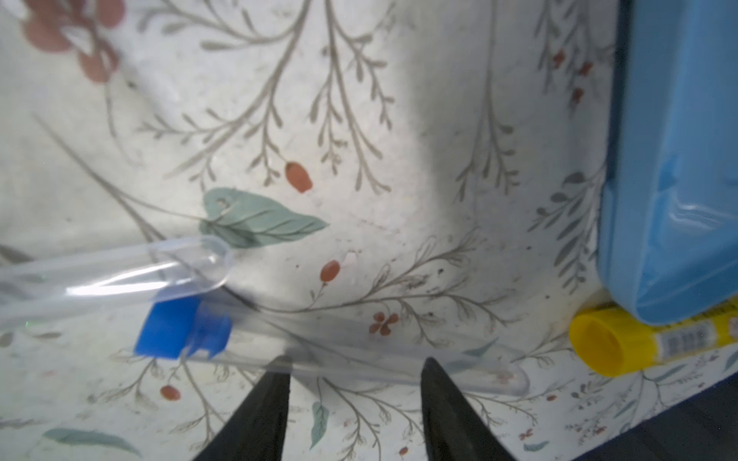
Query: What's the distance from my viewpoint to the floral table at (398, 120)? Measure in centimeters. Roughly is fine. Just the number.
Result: 7
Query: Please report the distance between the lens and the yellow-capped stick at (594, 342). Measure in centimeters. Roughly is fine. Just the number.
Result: 12
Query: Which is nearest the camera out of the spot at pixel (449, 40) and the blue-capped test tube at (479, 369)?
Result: spot at pixel (449, 40)
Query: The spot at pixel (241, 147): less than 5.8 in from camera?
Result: Yes.
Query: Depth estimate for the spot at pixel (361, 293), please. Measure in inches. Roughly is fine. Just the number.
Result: 4
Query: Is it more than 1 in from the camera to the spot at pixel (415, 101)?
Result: Yes.
